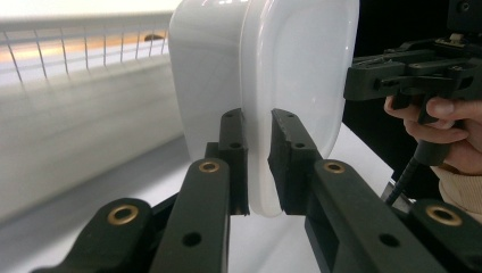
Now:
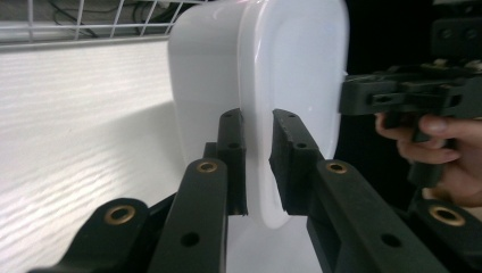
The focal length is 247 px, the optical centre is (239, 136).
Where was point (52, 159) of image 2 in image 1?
[33, 78]
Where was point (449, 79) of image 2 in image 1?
moved
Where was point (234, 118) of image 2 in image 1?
on the gripper
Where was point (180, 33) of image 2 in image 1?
moved
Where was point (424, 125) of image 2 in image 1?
moved
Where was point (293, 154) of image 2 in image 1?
on the gripper
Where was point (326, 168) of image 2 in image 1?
on the gripper
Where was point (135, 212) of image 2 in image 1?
on the gripper
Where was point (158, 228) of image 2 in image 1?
on the gripper
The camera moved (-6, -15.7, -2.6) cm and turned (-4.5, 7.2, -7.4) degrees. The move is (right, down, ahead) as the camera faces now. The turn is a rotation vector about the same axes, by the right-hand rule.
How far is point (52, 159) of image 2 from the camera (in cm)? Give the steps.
Same point in image 1: (33, 78)
Lens distortion: small
With the camera's turn undone = (33, 78) rotated by (4.5, -7.2, 7.4) degrees = (-21, 16)
Shift in y = 16 - 159 = -143 px
Pixels from centre = 16 - 136 = -120 px
Depth = (focal length * move down - pixels from centre * move ahead) / shift = (247 * (-15.7) - (-120) * (-2.6)) / (-143) = (-3877.9 - 312) / (-143) = -4189.9 / (-143) = 29.3 cm
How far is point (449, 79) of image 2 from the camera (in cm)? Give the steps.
Same point in image 1: it moved, so can't triangulate
Estimated depth ≈ 18.7 cm
